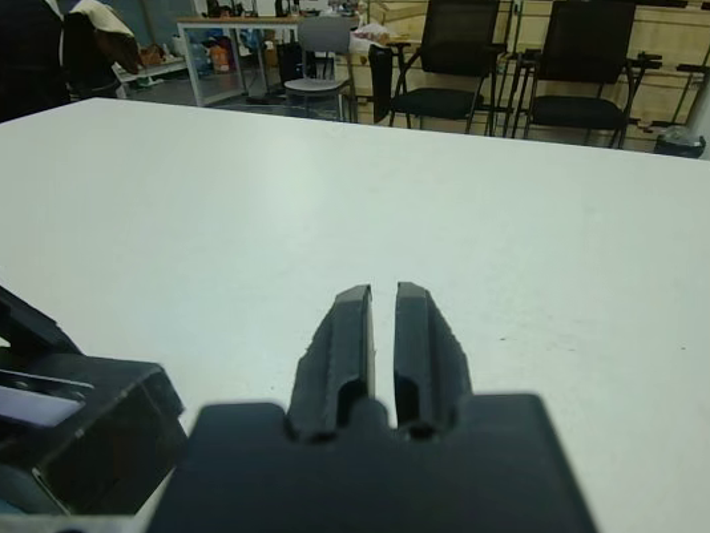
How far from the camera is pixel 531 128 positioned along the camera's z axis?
231.6 cm

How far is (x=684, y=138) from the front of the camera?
1.982 m

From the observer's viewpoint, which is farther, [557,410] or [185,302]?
[185,302]

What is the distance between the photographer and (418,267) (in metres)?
0.293

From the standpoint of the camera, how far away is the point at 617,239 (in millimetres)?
313

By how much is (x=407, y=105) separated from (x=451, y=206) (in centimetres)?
199.1

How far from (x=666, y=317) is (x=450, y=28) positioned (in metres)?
2.440

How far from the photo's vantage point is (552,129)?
229.8cm

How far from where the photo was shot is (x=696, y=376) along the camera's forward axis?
0.635ft

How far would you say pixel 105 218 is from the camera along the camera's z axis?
0.383m

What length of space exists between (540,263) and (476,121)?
2433 millimetres

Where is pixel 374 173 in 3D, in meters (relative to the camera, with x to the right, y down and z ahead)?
(0.022, -0.103, 0.453)

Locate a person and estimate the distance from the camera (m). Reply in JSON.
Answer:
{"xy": [4, 48], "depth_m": 1.562}

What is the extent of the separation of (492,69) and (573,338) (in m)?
2.387

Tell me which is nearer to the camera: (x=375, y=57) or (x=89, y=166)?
(x=89, y=166)

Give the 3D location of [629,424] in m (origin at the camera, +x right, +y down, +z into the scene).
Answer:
(0.131, 0.075, 0.173)

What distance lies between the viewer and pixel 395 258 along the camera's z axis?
30.5 cm
